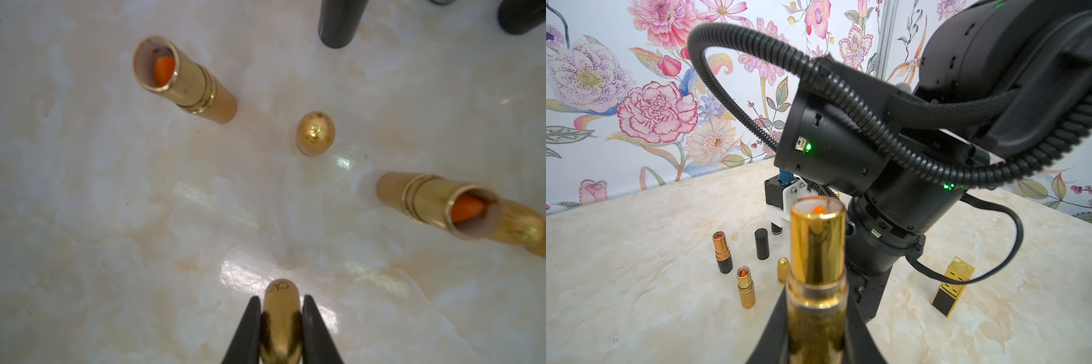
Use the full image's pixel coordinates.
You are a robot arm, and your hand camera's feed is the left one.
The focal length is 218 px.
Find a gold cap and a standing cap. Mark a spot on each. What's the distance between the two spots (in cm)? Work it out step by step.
Gold cap: at (281, 338), depth ≈ 7.6 cm
Standing cap: at (315, 133), depth ≈ 8.9 cm
Offset across the image ≈ 7.1 cm
Depth offset = 8.9 − 7.6 = 1.3 cm
Distance = √(offset across the image² + depth offset²) = √(7.1² + 1.3²) = 7.2 cm
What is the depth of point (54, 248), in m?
0.146
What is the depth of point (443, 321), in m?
0.126
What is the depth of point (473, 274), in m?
0.123
